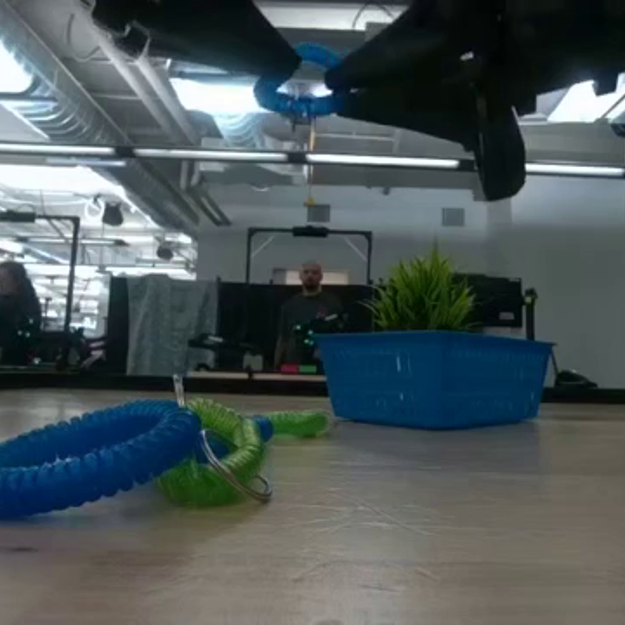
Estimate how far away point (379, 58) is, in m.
0.289
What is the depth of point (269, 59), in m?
0.298
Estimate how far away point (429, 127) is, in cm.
31.4
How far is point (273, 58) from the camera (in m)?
0.299
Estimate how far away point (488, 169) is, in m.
0.338
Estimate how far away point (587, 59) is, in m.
0.277
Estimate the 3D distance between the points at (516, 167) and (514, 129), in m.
0.023
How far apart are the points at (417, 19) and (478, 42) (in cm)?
3.8
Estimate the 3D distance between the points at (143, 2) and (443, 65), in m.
0.136
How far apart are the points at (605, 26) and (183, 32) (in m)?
0.198
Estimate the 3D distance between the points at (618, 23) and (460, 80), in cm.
8.6
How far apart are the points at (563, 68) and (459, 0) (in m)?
0.063
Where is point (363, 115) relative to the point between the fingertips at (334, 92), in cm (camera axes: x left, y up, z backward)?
-1.6, -1.1, -0.3
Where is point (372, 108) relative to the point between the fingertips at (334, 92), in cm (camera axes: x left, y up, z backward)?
-2.1, -0.9, 0.1
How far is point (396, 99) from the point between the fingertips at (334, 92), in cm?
3.5
